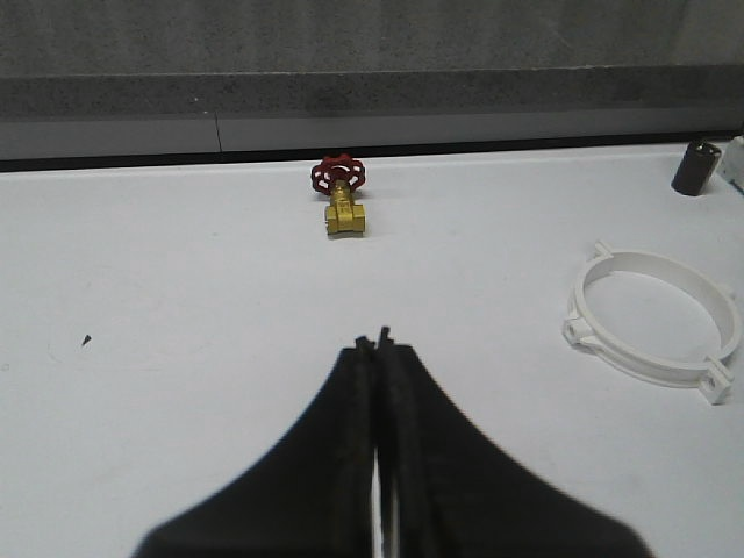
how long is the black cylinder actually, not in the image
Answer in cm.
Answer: 5.1 cm
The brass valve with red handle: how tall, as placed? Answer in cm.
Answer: 4.2 cm
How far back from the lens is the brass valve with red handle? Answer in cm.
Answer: 53.2 cm
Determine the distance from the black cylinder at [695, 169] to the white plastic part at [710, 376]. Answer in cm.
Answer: 25.2 cm
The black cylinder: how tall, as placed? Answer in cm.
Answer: 5.1 cm
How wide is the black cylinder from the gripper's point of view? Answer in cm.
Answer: 3.0 cm
